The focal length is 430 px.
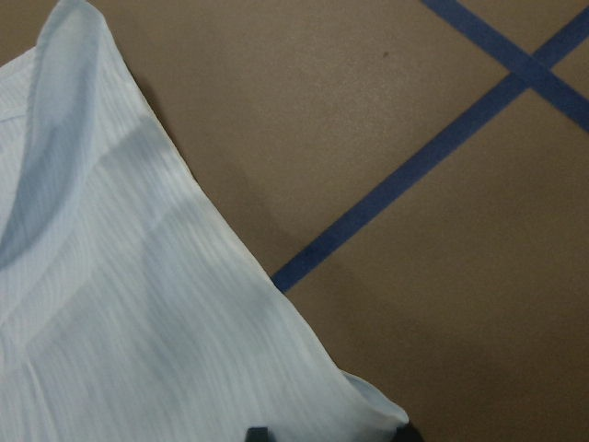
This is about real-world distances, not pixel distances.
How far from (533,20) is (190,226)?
0.583 feet

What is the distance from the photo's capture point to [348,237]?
0.186m

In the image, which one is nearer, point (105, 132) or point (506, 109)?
point (506, 109)

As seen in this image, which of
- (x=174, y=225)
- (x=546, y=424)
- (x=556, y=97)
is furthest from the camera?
(x=174, y=225)

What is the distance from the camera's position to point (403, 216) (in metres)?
0.180

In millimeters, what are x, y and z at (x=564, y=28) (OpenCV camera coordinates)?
(112, -80, 176)

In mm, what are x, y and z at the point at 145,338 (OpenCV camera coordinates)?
(-72, 57, 204)

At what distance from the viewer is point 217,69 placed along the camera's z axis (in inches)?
9.19

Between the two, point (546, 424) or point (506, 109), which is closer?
point (546, 424)

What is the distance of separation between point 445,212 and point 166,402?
151 millimetres

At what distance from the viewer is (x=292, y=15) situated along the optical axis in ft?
0.740

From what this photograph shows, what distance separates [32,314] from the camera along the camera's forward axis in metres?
0.231

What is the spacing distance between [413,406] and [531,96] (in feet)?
0.436

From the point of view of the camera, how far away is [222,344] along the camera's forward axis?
192 mm

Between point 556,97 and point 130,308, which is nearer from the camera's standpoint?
point 556,97

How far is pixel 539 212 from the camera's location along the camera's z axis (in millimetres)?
163

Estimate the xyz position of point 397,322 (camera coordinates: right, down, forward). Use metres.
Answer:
(0.041, 0.041, 0.171)

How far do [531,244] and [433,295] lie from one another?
4.1cm

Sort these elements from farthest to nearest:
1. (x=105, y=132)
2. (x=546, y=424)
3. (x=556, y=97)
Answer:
1. (x=105, y=132)
2. (x=556, y=97)
3. (x=546, y=424)

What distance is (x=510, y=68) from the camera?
0.590 ft

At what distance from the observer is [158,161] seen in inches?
8.59

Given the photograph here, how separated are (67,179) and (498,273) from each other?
0.228m
